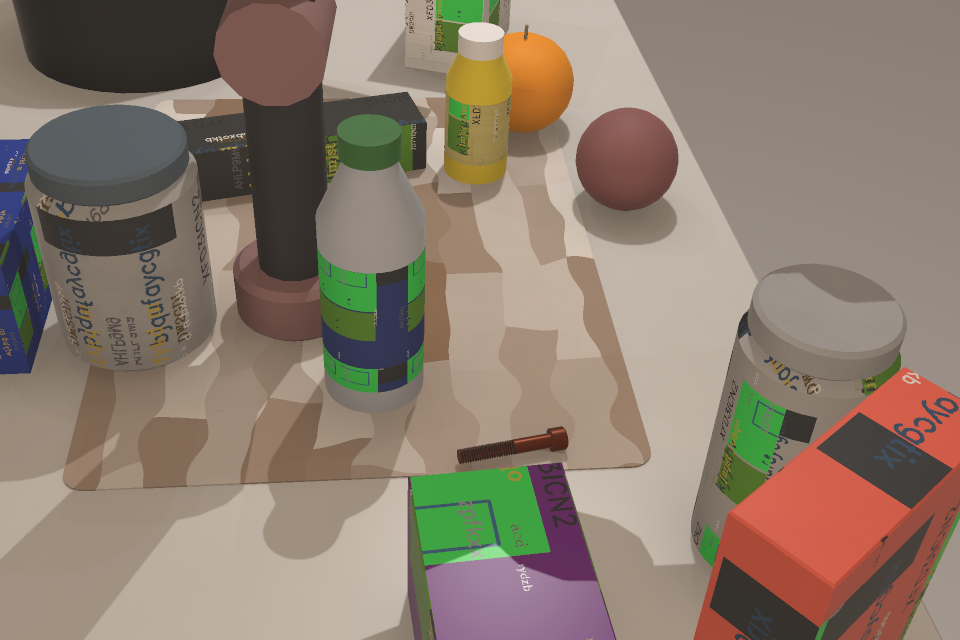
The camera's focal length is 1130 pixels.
[INFO] the jar at (121, 235) width across (cm): 8
[INFO] the bottle at (477, 106) width across (cm): 4
[INFO] real length of the bottle at (477, 106) (cm): 11
[INFO] range to the jar at (121, 235) (cm): 56
[INFO] the jar at (121, 235) longest visible dimension (cm): 14
